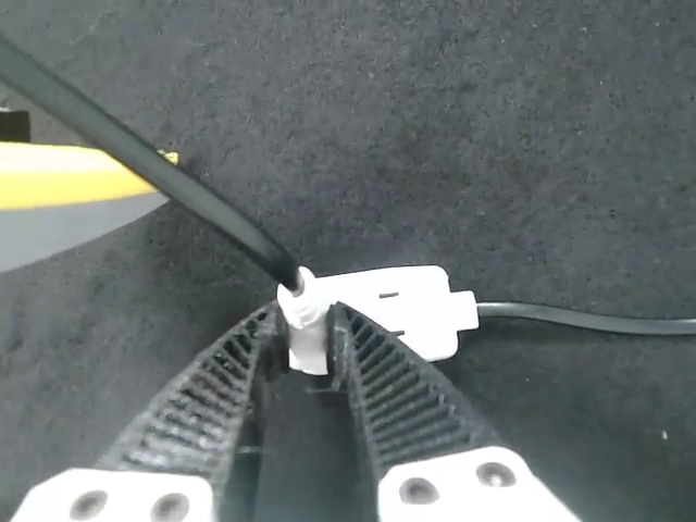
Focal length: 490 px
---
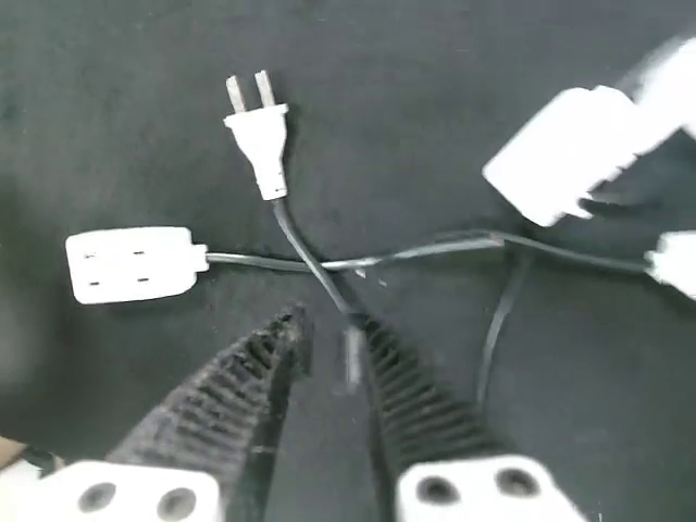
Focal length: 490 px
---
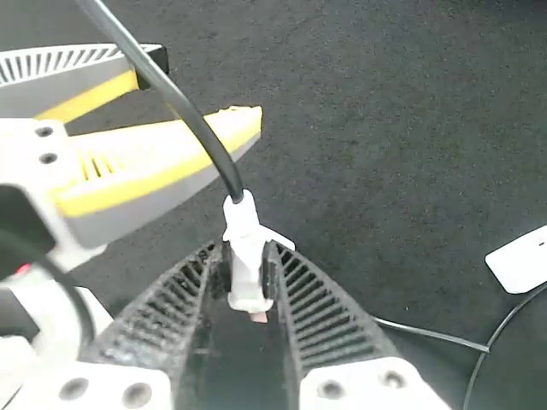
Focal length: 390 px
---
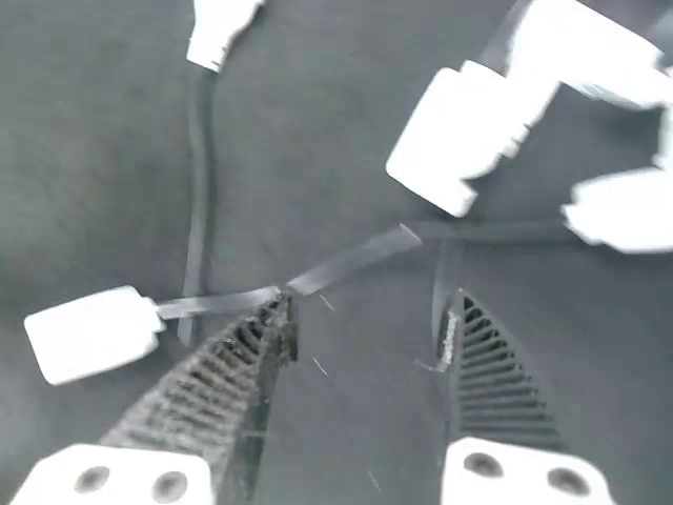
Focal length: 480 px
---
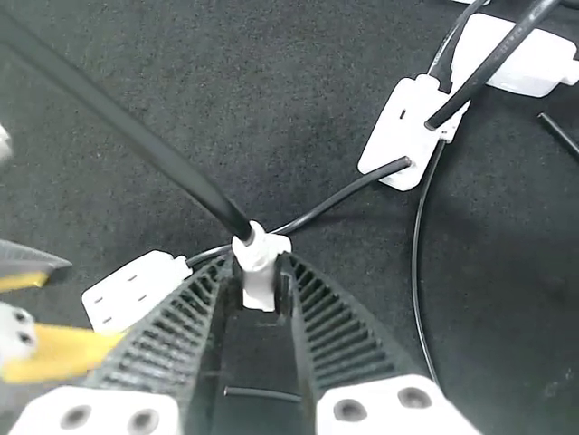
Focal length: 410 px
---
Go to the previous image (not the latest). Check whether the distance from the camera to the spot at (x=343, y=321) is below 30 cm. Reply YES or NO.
YES

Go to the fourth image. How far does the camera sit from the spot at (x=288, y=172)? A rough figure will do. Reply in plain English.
Close to 22 cm.

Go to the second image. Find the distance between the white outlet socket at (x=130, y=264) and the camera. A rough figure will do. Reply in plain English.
Its depth is about 22 cm.

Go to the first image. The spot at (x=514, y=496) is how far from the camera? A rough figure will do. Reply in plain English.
Depth: 7 cm.

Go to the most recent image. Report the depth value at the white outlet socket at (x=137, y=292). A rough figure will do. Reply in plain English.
About 21 cm.

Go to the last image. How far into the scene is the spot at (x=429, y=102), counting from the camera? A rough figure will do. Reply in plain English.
Depth: 20 cm.

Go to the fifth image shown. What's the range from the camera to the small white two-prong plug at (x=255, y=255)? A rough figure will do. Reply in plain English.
It's 12 cm away.

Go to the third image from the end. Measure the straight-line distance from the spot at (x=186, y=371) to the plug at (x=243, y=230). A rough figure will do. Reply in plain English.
Estimated: 5 cm.

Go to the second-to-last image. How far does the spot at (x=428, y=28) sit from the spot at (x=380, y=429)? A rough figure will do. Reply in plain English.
18 cm or so.

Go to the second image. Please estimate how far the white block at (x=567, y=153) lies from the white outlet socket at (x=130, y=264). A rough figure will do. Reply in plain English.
About 19 cm, straight-line.

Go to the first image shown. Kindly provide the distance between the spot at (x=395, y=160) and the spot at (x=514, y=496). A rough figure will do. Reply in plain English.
They're about 13 cm apart.

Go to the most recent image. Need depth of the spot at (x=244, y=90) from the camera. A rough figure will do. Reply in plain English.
25 cm or so.

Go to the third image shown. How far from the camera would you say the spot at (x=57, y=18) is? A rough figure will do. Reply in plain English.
It's about 39 cm away.

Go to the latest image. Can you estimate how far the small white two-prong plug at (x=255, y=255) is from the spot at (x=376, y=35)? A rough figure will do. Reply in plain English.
Estimated: 17 cm.

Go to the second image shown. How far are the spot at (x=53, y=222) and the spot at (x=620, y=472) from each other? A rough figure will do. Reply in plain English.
Roughly 29 cm in a straight line.

